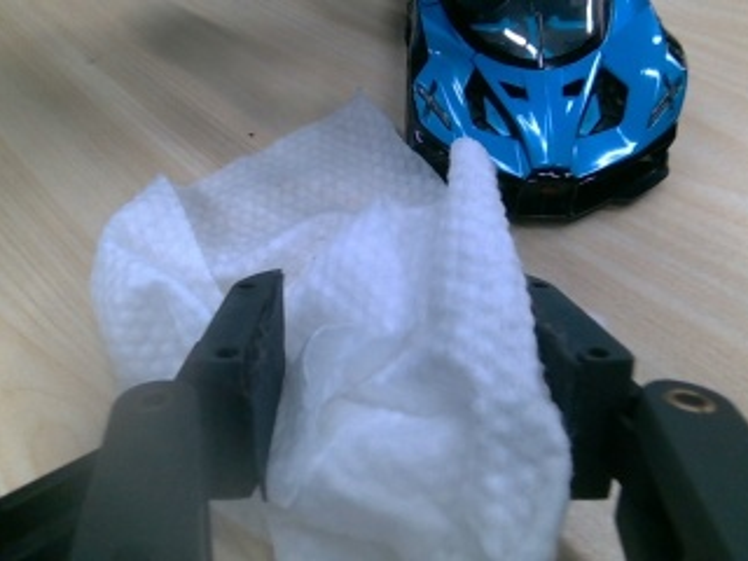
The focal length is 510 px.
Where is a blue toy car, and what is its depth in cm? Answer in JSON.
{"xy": [548, 75], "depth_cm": 12.5}
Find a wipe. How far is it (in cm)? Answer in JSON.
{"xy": [421, 461], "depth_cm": 7.4}
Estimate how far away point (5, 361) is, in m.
0.120
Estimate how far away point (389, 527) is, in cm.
7.5
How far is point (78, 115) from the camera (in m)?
0.166
